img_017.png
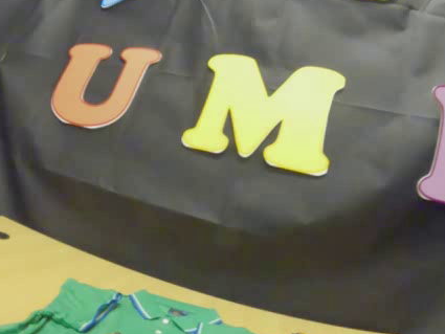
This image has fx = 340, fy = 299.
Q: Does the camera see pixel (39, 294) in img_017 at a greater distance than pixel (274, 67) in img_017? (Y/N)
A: N
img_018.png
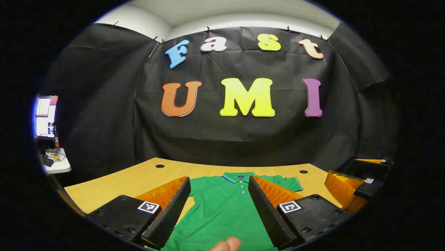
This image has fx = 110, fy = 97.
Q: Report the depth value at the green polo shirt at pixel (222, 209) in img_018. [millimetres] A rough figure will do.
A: approx. 255mm
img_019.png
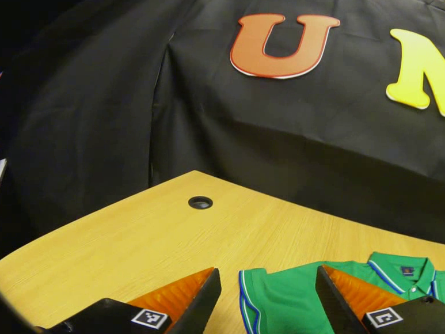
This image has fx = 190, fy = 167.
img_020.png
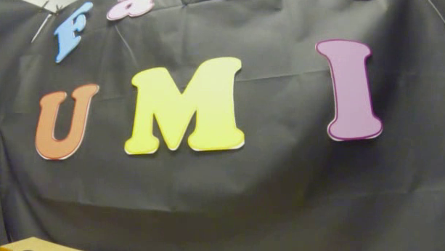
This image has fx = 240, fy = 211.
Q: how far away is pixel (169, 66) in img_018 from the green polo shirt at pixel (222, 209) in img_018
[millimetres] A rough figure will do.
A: approx. 1017mm
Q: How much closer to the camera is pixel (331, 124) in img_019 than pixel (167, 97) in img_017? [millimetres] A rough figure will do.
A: 543mm
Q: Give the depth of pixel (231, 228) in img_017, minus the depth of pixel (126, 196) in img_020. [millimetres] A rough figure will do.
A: 155mm
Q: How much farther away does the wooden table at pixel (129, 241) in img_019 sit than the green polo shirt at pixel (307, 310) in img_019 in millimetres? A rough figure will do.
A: approx. 120mm
